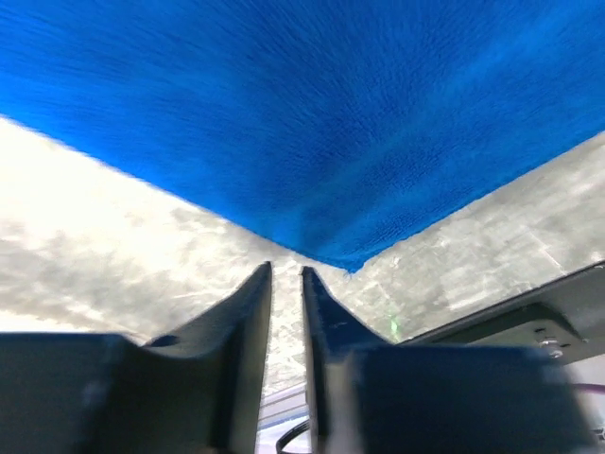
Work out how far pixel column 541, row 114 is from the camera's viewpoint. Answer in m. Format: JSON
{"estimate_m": 0.108}

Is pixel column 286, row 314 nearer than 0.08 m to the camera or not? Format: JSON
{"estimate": false}

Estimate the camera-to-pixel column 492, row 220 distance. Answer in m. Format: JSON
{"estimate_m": 0.148}

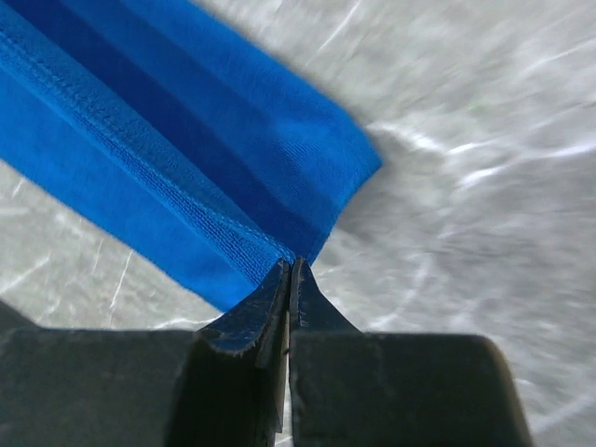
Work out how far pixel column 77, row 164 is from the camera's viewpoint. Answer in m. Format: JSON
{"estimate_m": 0.231}

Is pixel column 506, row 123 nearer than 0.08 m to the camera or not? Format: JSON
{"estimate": false}

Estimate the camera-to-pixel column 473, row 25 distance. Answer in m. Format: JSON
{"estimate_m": 0.150}

